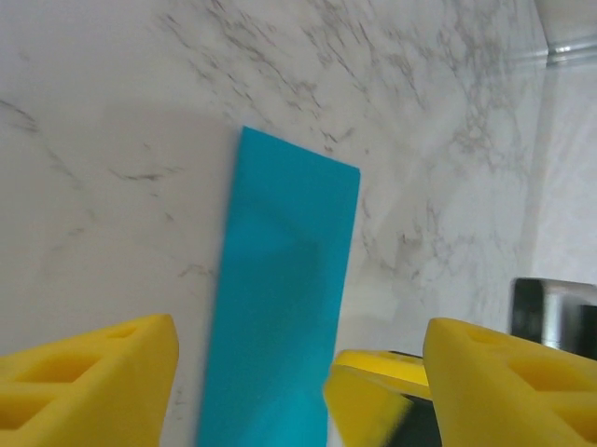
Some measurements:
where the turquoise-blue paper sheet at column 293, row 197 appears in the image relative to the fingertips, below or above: above
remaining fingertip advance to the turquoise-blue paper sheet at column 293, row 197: 9.8 centimeters
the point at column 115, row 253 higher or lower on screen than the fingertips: higher
